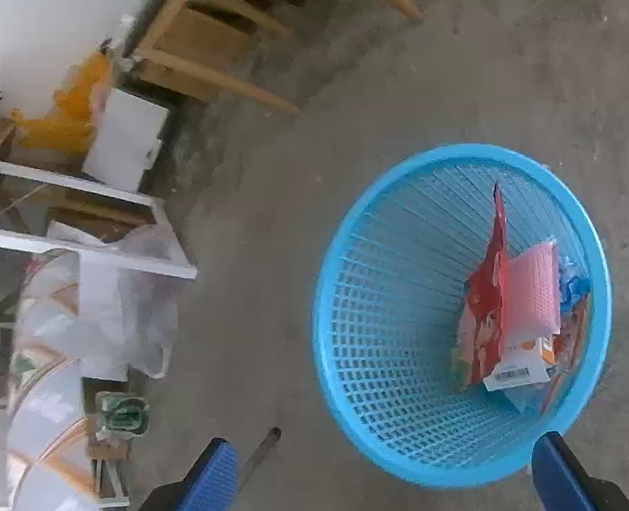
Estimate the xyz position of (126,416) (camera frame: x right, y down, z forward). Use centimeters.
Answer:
(-65.6, 50.7, 126.2)

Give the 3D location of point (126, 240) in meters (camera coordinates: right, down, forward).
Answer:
(-0.651, -0.075, 1.371)

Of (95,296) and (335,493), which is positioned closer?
(335,493)

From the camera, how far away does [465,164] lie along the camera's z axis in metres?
0.301

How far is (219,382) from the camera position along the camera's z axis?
3.058 ft

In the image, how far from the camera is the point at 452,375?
425 mm

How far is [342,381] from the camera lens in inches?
13.57

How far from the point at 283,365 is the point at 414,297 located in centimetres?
40.3

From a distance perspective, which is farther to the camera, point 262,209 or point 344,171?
point 262,209

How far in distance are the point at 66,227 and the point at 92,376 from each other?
21.84 inches

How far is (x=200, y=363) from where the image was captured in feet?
3.353

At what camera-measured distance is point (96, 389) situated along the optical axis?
144.6 centimetres

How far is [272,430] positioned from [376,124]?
0.575 m

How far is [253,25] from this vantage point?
1.311m

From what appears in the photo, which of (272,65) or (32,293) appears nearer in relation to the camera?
(32,293)

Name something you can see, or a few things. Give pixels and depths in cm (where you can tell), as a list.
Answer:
- blue plastic basket (387, 317): 40.2 cm
- pink mesh sponge (532, 297)
- red snack packet (487, 297)
- small white carton (521, 369): 35.0 cm

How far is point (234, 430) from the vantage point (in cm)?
84.7

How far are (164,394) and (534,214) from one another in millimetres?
1174
